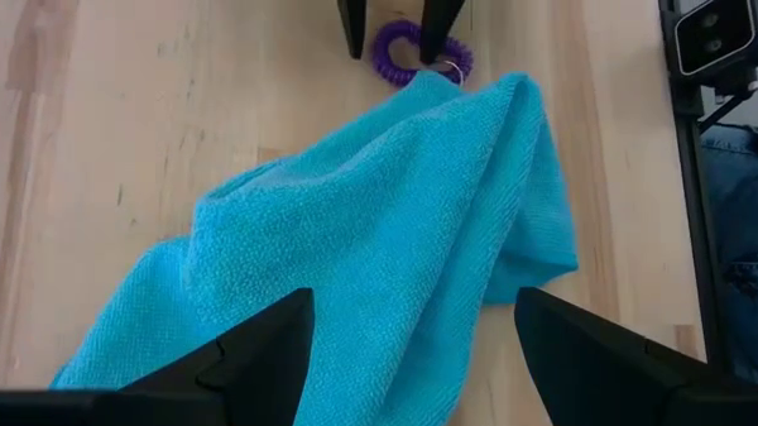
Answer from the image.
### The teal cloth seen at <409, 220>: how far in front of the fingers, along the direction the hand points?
64 millimeters.

